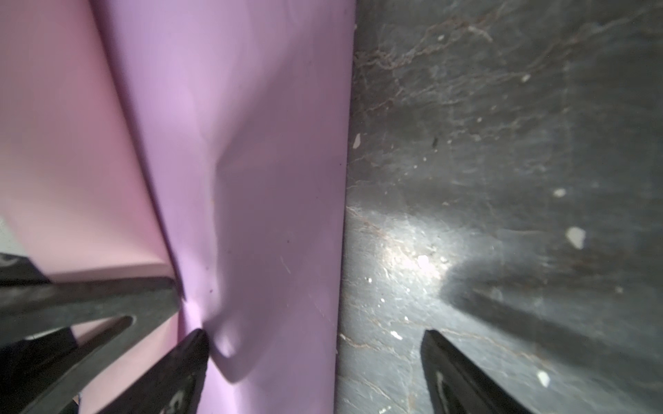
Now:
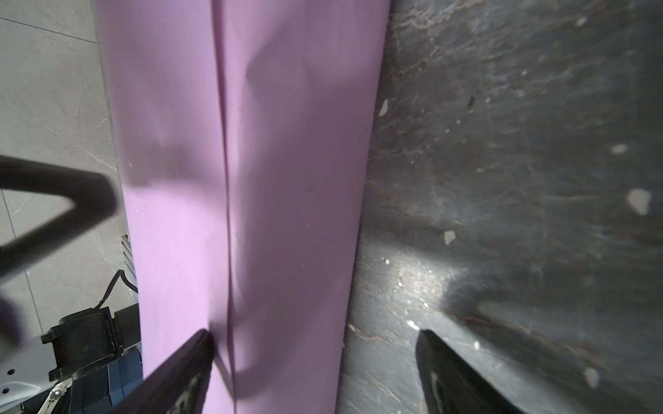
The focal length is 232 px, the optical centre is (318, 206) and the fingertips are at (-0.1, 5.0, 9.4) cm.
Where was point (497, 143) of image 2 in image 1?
[459, 180]
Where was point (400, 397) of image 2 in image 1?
[389, 395]
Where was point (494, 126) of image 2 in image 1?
[456, 165]
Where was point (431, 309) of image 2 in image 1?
[411, 322]
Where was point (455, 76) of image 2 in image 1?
[420, 117]
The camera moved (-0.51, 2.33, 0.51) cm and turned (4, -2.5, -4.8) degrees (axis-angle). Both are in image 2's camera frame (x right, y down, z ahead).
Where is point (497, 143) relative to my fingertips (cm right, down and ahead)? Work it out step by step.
Match in image 1: (459, 180)
Lens distortion: small
Without the rotation = (459, 180) rotated by (-4, 2.5, 4.8) degrees = (474, 208)
Shift in y = 208 - 143 = 65 px
Pixels from centre = 208 - 206 = 2 px
Depth = (focal length * move down - pixels from centre * move ahead) / shift = (232 * 2.33 - 2 * 0.51) / 65 = (540.56 - 1.02) / 65 = 539.54 / 65 = 8.3 cm
Right of the camera: about 6.4 cm
Down from the camera: about -2.1 cm
From the fingertips = (right, down, depth) - fingertips = (6.4, -2.1, 8.3) - (-0.1, 5.0, 9.4) = (6.5, -7.1, -1.1) cm
Between the fingers? no
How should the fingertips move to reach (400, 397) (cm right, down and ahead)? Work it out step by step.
Match in image 1: (389, 395)
Lens distortion: small, but non-square pixels can throw off triangulation
Depth by eye: about 12.8 cm
Right of the camera: about 4.5 cm
Down from the camera: about 9.9 cm
From the fingertips = (right, down, depth) - fingertips = (4.5, 9.9, 12.8) - (-0.1, 5.0, 9.4) = (4.6, 4.9, 3.4) cm
Between the fingers? no
